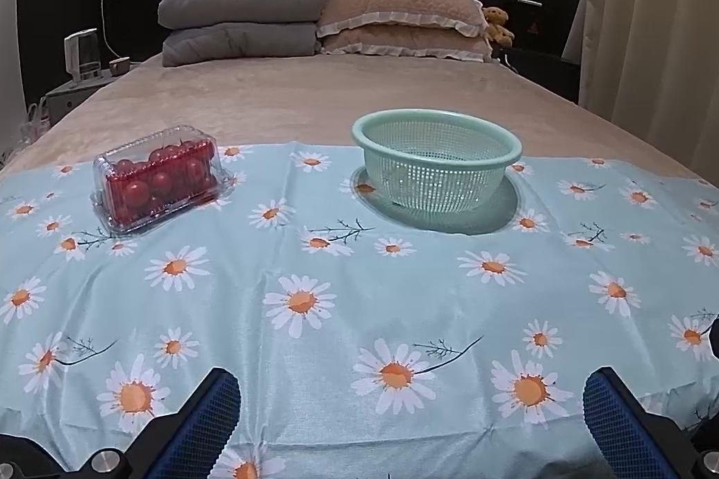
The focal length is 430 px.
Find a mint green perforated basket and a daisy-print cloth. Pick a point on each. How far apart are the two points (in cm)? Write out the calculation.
Mint green perforated basket: at (431, 161), depth ≈ 42.8 cm
Daisy-print cloth: at (412, 371), depth ≈ 30.7 cm
Difference across the image ≈ 18.0 cm
Depth difference = 42.8 - 30.7 = 12.1 cm
Total distance = sqrt(difference across the image^2 + depth difference^2) = sqrt(18.0^2 + 12.1^2) = 21.7 cm
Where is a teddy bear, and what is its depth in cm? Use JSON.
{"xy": [497, 14], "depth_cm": 183.0}
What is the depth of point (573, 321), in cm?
36.3
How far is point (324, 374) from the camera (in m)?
0.296
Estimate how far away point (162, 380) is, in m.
0.269
